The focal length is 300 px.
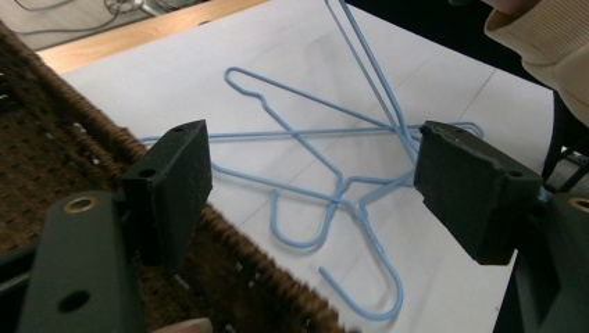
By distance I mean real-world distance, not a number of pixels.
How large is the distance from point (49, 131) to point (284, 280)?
0.275 meters

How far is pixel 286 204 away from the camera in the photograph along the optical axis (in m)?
0.276

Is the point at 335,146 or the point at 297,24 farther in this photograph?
the point at 297,24

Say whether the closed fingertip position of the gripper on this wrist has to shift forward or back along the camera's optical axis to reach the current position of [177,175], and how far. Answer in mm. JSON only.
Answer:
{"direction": "back", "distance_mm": 26}

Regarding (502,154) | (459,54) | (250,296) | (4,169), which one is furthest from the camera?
(459,54)

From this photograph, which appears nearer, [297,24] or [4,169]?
[4,169]

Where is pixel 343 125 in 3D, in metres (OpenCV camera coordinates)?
(0.058, -0.049, 0.357)

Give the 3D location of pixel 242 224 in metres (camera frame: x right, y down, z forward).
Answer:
(-0.045, 0.049, 0.258)

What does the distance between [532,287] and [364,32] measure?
0.526 m

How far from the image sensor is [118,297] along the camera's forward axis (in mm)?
48

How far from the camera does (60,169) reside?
262 millimetres

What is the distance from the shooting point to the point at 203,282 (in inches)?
7.21

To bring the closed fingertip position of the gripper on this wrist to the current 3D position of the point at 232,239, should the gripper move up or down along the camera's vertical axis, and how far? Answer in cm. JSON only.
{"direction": "down", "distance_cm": 3.4}

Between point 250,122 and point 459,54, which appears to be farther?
point 459,54

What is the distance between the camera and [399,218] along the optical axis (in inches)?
11.10

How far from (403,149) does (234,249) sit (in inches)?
10.71

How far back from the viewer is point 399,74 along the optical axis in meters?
0.447

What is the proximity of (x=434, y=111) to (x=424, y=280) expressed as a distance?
0.785 feet

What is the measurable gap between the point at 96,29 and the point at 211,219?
194.1cm

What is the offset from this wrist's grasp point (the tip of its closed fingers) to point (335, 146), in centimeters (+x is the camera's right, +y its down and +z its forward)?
(4.0, -1.8, 22.6)

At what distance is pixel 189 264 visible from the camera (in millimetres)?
180

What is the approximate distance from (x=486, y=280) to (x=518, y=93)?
33.5 cm

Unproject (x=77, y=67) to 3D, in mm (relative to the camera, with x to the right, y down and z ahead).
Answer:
(-289, -132, 398)

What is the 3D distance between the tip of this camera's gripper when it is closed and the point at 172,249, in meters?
0.053

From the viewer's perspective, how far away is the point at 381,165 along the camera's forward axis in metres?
0.323

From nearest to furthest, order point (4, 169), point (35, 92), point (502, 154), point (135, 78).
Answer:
point (502, 154) → point (35, 92) → point (4, 169) → point (135, 78)

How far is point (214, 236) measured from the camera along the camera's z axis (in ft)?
0.421
